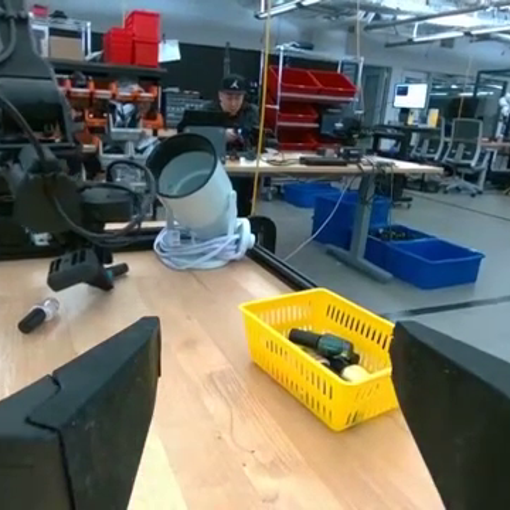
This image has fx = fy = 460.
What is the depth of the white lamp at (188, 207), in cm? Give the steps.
Physical span ≈ 20.1 cm
Edge pixels: (160, 143), (216, 267)
Apparent span = √((216 − 160)² + (267 − 143)²) = 136 px
Distance = focal length × physical span / apparent span = 460 × 20.1 / 136 = 68.0 cm
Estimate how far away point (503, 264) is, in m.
3.335
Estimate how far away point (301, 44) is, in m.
5.083
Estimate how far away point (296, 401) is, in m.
0.396
